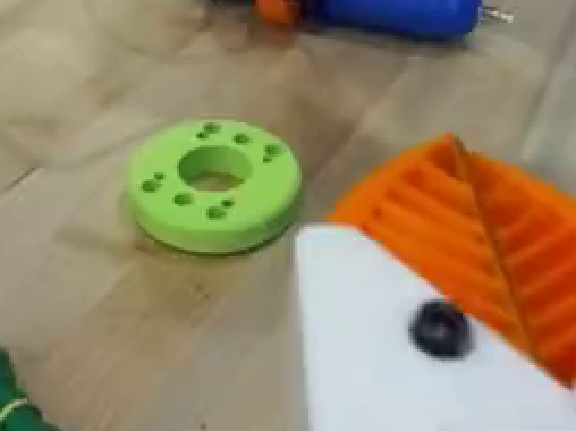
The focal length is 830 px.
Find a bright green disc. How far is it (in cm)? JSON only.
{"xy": [205, 216], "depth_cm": 39.4}
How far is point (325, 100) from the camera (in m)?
0.512
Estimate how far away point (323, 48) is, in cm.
56.4
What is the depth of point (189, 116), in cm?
49.6
